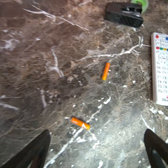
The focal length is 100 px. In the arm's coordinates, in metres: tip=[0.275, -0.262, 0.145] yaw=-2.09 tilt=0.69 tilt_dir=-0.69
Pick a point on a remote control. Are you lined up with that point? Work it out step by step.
Remote control: pixel (163, 68)
Going straight down, the gripper lands at: (87, 115)
Offset right in the picture ≈ 0.191 m
Offset up in the picture ≈ 0.106 m
Picture right, in the arm's axes = (cos(yaw), sin(yaw)) = (cos(-2.09), sin(-2.09)) = (-0.496, -0.868)
Picture up, in the arm's axes = (-sin(yaw), cos(yaw)) = (0.868, -0.496)
Move = offset right * picture right + offset up * picture up = 0.191 * (-0.496, -0.868) + 0.106 * (0.868, -0.496) = (-0.003, -0.218) m
Target = tip + move = (0.275, -0.262) + (-0.003, -0.218) = (0.272, -0.480) m
Distance to move = sqrt((-0.003)^2 + (-0.218)^2) = 0.218 m
Lined up (within 0.02 m)? 0.218 >= 0.02, so no
